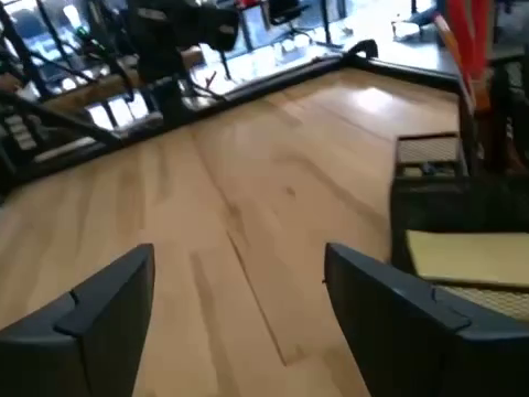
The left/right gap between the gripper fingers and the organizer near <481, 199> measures 0.179 m right.
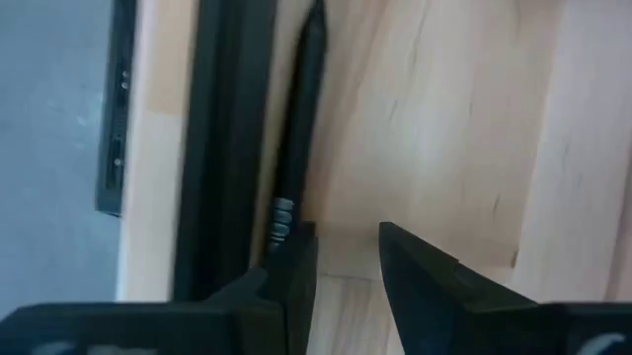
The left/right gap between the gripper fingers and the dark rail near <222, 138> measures 0.038 m left.
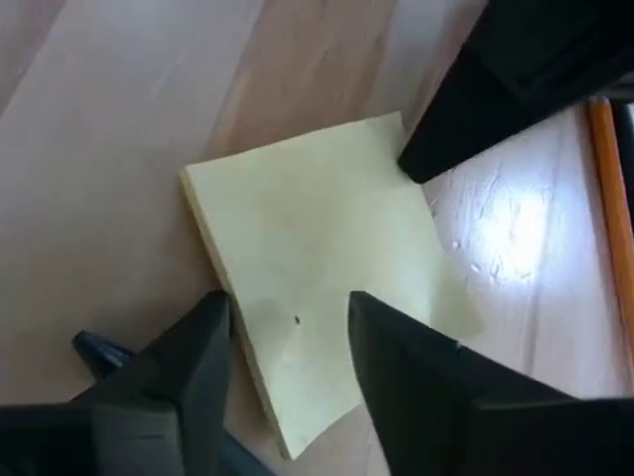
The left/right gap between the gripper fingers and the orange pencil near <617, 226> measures 0.147 m right.
